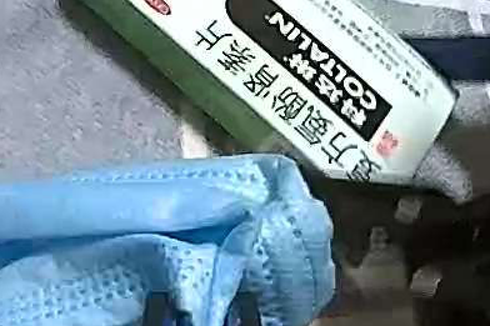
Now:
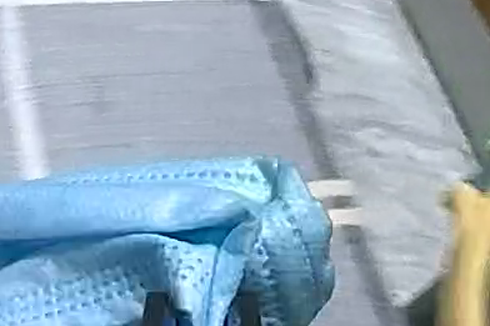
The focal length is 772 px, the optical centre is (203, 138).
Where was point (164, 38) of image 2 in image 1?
out of view
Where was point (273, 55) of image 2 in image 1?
out of view
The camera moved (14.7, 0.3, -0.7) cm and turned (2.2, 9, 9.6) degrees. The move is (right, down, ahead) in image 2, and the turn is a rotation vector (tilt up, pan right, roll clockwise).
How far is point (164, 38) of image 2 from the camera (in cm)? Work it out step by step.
Match in image 1: out of view, so can't triangulate
Depth ≈ 36.5 cm
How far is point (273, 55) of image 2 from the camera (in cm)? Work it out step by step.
Match in image 1: out of view, so can't triangulate
Depth ≈ 38.5 cm
